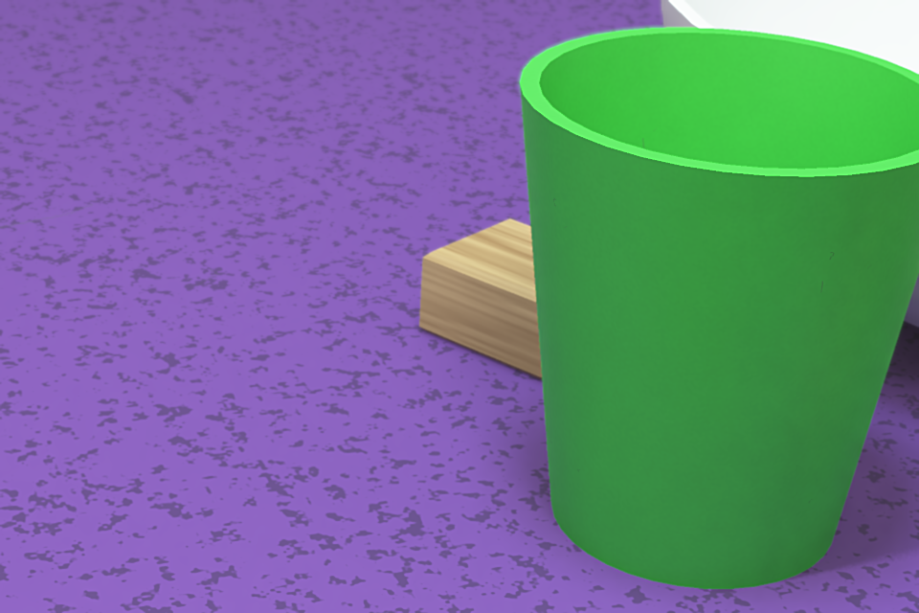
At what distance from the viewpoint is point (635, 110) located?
0.350 m

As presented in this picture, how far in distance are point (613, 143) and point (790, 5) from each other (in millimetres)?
201

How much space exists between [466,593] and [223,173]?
0.183m

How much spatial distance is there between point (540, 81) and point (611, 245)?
34mm

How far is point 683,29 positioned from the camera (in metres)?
0.350

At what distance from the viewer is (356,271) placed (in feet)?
1.430

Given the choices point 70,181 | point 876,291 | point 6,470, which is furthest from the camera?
point 70,181

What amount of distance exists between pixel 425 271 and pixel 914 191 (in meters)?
0.127

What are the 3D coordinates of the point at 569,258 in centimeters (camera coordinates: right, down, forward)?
(1.7, -0.7, 31.3)

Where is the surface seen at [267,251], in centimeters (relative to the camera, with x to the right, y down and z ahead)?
(-4.1, -1.2, 44.3)

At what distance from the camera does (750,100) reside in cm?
35.2

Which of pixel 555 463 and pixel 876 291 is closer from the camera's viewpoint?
pixel 876 291

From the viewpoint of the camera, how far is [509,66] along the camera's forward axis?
1.856 ft

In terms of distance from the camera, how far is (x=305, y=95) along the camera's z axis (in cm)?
53.5

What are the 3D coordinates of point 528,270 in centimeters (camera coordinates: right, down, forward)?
(1.3, -0.7, 39.7)

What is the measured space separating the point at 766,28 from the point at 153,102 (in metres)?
0.157

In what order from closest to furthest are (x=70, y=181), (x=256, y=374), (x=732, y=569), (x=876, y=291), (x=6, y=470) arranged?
(x=876, y=291), (x=732, y=569), (x=6, y=470), (x=256, y=374), (x=70, y=181)

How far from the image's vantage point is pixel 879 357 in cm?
31.9

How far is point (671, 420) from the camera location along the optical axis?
0.314 m

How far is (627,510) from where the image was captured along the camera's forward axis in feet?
1.073

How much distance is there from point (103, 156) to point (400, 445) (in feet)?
0.504

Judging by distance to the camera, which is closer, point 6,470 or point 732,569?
point 732,569
